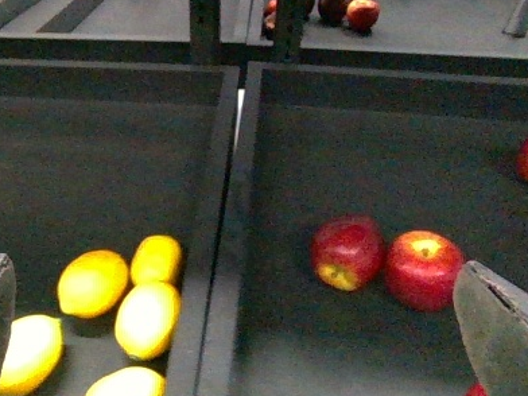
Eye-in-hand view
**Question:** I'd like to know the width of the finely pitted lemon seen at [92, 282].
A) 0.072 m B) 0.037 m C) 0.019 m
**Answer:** A)

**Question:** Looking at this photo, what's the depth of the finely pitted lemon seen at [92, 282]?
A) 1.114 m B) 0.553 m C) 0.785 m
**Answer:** B)

